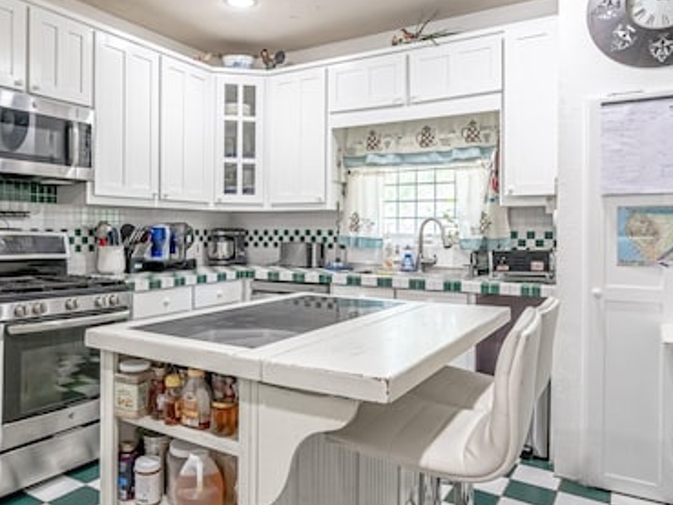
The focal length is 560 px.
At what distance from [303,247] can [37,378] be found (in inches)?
82.0

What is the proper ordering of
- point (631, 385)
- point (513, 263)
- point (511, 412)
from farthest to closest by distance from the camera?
point (513, 263) > point (631, 385) > point (511, 412)

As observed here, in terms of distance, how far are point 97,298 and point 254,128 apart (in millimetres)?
1867

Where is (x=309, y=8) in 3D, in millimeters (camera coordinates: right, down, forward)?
(-181, -1547, 3475)

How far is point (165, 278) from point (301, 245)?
1.19 m

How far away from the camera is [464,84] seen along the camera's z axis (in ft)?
11.0

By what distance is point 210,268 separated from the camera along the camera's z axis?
3824 mm

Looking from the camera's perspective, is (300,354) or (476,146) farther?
(476,146)

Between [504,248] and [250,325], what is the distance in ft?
7.64

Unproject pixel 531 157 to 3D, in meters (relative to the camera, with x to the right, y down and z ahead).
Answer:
(1.05, -0.52, 3.17)

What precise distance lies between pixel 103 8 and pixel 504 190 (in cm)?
271

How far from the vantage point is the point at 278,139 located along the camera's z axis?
3945 mm

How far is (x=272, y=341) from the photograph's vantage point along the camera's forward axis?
1391 mm

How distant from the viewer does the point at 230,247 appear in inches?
162

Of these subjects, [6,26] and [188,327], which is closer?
[188,327]

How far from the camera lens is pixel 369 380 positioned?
3.53ft

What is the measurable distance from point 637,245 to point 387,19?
212cm

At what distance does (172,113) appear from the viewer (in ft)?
11.5

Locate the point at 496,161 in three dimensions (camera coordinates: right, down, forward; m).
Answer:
(0.96, -0.56, 3.49)

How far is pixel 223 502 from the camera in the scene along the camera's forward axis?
1.40m

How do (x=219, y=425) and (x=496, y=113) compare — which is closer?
(x=219, y=425)

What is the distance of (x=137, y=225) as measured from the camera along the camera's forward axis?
364cm

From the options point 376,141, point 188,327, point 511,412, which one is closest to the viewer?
point 511,412
